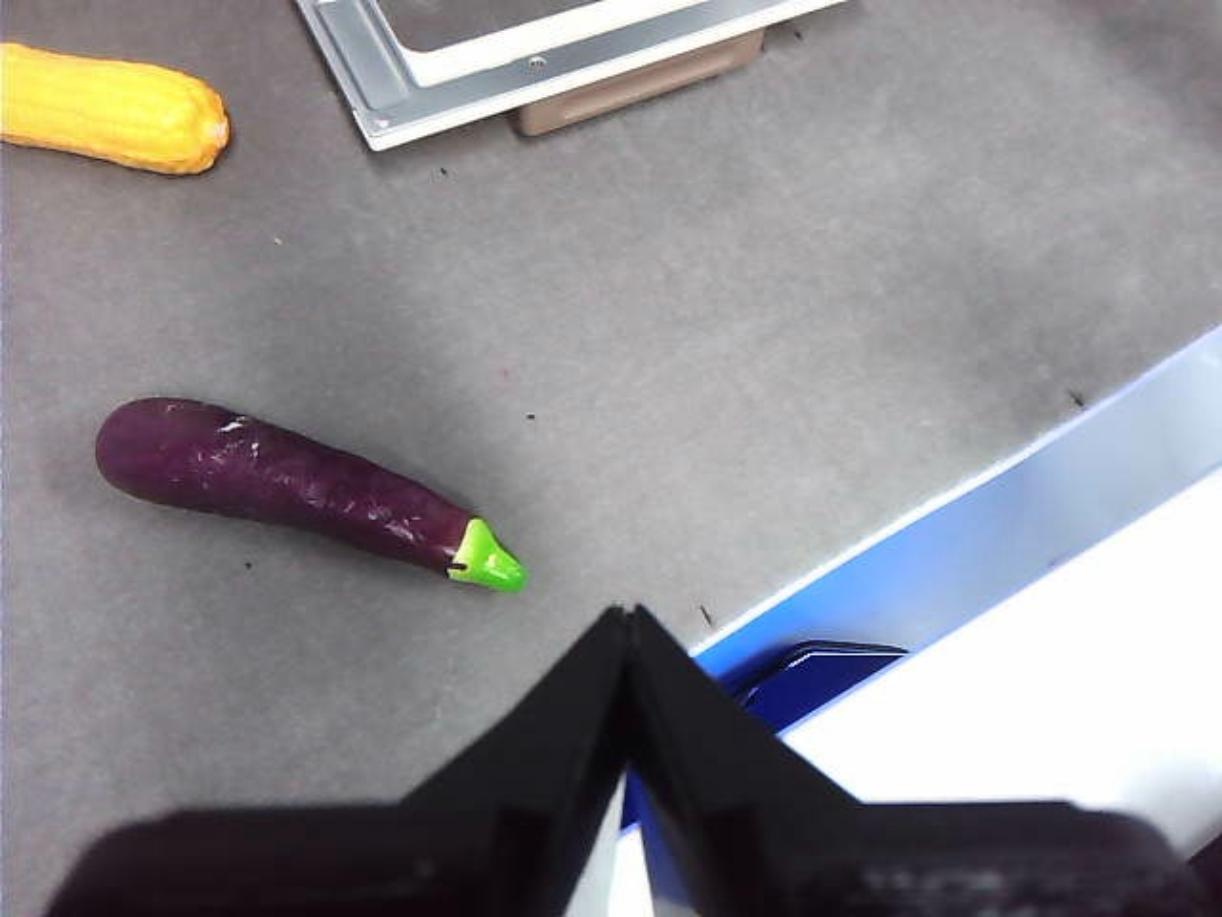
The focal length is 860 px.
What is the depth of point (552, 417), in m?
0.389
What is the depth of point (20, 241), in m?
0.387
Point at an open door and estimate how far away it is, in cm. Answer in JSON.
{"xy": [535, 60], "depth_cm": 39.0}
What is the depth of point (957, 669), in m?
0.389
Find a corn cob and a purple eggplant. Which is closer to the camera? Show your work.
Corn cob: pixel (109, 106), depth ~ 37.1 cm
Purple eggplant: pixel (287, 482), depth ~ 32.0 cm
Compare the depths: 32.0 < 37.1
Closer: purple eggplant
